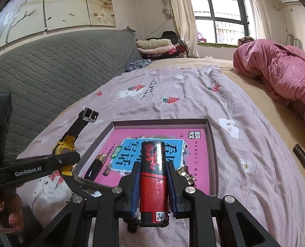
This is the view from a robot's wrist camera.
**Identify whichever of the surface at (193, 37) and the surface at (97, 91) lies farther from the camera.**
surface at (193, 37)

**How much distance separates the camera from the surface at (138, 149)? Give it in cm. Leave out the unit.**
32.4

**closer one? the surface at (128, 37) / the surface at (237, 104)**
surface at (237, 104)

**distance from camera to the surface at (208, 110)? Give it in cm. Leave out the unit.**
41.2

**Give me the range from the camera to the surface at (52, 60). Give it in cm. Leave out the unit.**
59.0

